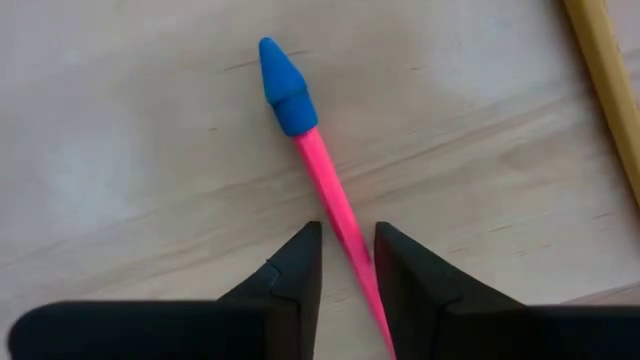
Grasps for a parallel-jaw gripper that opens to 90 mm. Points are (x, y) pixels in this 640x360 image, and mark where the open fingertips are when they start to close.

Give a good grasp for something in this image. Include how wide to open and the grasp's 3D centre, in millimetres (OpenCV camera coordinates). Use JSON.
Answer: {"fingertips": [[222, 163], [390, 100]], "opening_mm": 47, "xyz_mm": [-5, -13, 84]}

